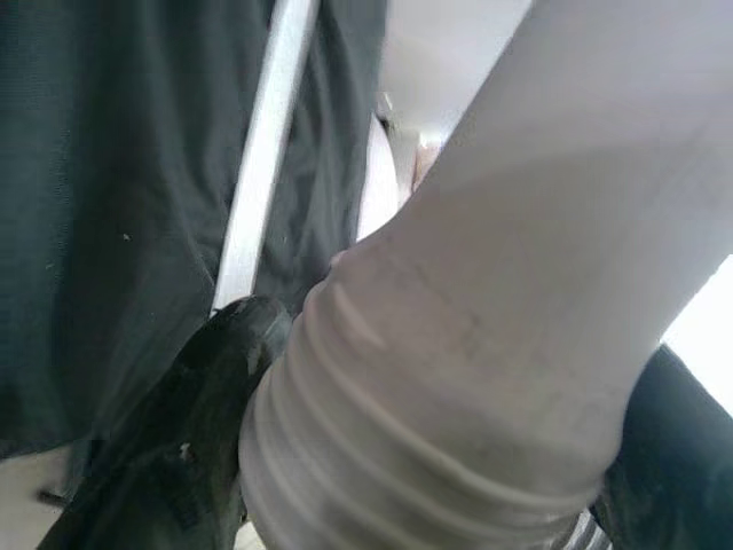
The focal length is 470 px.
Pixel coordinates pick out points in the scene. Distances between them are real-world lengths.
<question>Checking: how far is point (475, 454) from point (210, 371)?</question>
<answer>0.037 m.</answer>
<question>Is it more than 0.04 m from the camera to point (198, 398)?</question>
<answer>Yes.</answer>
<question>How far does point (210, 371) lie from the point of view of this shot?</question>
<answer>0.064 m.</answer>
<question>please estimate depth for point (259, 499)</question>
<answer>0.062 m.</answer>
<question>what is distance of point (475, 454) to the camera</question>
<answer>0.055 m.</answer>
<question>Depth of point (289, 370) from the viewer?</question>
<answer>0.064 m.</answer>
